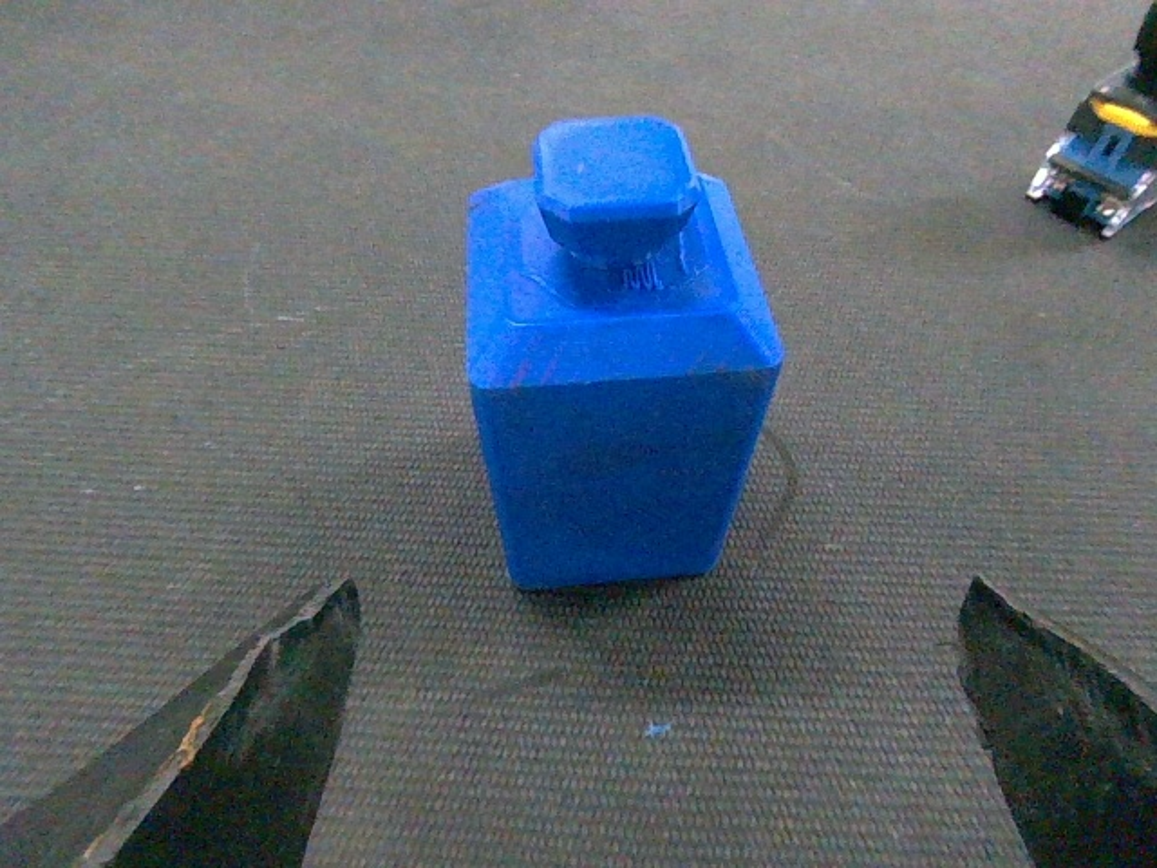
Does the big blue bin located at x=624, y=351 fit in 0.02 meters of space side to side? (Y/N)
N.

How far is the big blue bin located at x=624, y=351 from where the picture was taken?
I'd say 0.102 meters.

